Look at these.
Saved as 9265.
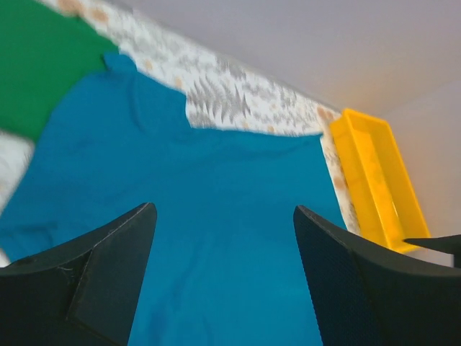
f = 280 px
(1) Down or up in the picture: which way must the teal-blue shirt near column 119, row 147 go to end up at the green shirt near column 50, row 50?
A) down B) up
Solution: B) up
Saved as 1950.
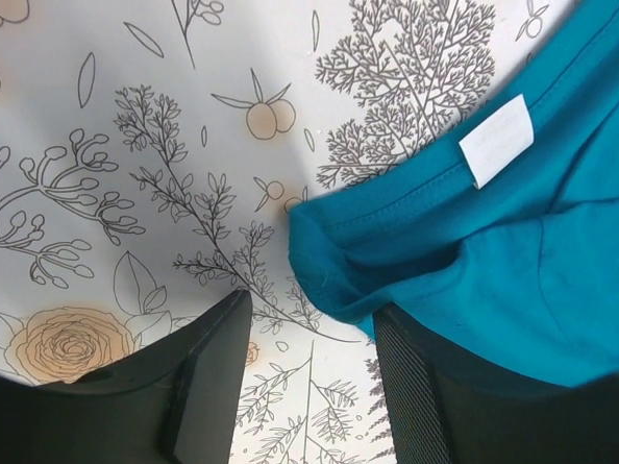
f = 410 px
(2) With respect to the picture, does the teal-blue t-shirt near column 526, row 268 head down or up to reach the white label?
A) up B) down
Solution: A) up
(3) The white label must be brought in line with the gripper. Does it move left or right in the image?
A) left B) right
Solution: A) left
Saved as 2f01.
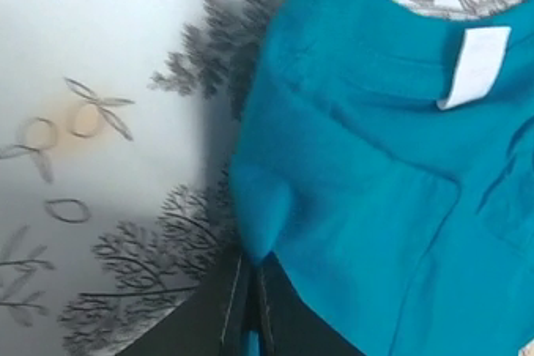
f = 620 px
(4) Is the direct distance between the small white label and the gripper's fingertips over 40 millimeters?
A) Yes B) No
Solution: A) Yes
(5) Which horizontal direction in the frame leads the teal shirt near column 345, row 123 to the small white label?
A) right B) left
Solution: A) right
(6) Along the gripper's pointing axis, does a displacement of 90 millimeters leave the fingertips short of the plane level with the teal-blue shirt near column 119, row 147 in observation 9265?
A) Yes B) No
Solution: A) Yes
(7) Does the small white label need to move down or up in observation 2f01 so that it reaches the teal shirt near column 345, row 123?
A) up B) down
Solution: B) down
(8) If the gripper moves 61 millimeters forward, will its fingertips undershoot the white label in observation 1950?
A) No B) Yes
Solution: A) No
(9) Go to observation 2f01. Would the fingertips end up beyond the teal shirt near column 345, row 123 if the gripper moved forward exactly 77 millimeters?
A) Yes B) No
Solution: A) Yes
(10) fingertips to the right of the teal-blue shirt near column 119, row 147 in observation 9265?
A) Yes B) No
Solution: A) Yes
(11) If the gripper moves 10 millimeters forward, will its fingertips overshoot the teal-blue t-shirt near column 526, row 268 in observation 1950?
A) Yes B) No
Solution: B) No
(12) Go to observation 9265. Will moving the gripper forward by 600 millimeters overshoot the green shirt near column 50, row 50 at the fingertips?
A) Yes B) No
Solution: A) Yes
